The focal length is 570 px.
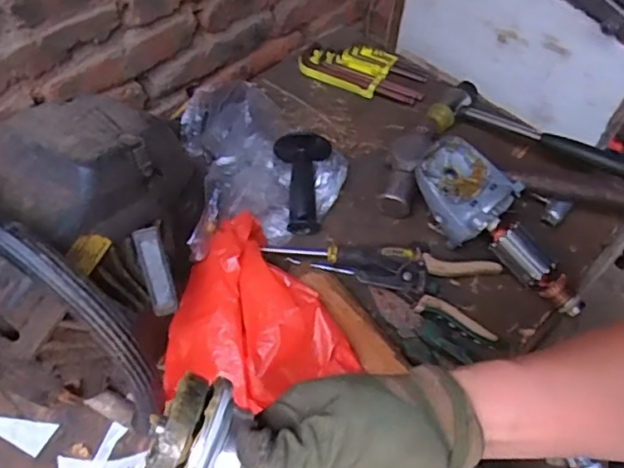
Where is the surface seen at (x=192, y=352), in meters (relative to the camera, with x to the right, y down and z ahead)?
(-0.102, 0.101, 0.487)

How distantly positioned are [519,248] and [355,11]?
2.245 ft

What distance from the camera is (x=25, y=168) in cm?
44.6

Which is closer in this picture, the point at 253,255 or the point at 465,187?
the point at 253,255

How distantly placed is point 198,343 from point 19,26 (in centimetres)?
44.0

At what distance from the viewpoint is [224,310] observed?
49.4 centimetres

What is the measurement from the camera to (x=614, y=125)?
2.410 feet

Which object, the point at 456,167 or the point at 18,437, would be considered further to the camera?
the point at 456,167

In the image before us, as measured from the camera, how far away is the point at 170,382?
49.3cm

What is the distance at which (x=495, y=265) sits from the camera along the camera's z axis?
59.6 cm

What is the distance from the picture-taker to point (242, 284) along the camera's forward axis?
511 mm

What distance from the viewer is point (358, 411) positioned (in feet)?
0.972

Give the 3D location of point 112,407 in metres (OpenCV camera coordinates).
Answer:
(-0.186, 0.162, 0.533)

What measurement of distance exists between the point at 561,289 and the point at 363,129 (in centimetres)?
30.2

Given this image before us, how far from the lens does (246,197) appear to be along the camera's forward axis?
2.079ft

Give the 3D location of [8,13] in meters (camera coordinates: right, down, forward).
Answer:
(-0.338, -0.246, 0.636)

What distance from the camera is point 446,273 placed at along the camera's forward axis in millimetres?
586

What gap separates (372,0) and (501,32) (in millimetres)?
433

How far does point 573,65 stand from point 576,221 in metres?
0.212

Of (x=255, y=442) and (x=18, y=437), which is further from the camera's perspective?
(x=18, y=437)

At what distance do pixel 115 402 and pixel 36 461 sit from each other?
81mm

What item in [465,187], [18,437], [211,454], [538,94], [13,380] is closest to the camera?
[211,454]

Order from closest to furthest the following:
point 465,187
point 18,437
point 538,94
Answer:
point 18,437 → point 465,187 → point 538,94
